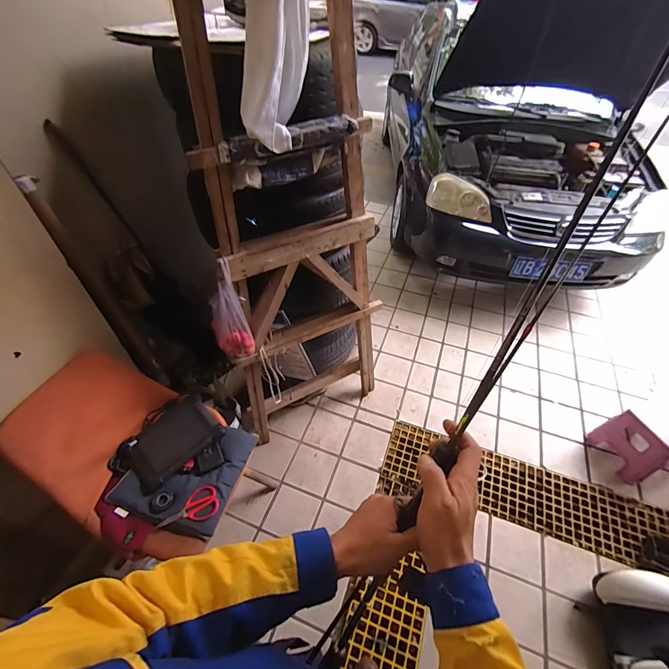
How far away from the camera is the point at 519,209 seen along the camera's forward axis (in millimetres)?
1993

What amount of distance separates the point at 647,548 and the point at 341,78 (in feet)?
6.833

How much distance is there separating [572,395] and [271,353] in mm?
1709

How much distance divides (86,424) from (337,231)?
107.2 centimetres

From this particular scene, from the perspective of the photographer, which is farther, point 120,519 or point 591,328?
point 591,328

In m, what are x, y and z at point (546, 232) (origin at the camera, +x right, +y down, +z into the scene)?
(1.201, -0.577, 1.967)

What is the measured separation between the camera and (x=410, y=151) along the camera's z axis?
2.586 meters

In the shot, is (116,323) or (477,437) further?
(477,437)

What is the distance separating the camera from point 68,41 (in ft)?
3.257

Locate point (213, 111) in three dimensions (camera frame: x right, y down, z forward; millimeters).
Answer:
(-306, -568, 885)

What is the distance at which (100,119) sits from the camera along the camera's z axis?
1.146 metres

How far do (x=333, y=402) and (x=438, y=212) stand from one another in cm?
137.0

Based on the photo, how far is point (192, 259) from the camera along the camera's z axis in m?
1.703

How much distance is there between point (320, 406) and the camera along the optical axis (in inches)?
76.12

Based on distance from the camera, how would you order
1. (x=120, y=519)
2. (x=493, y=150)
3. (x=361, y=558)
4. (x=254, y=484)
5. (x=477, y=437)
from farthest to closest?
(x=493, y=150), (x=477, y=437), (x=254, y=484), (x=120, y=519), (x=361, y=558)

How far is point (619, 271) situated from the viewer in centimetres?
220.1

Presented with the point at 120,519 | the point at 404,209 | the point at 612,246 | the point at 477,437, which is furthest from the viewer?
the point at 404,209

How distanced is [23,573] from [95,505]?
45.6cm

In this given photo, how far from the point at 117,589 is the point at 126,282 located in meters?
1.294

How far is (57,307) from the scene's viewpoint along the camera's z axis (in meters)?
1.170

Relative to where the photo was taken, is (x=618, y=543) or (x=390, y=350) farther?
(x=390, y=350)

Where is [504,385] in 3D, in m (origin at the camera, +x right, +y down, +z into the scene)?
(0.978, 0.292, 1.998)

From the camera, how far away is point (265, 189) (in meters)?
1.048
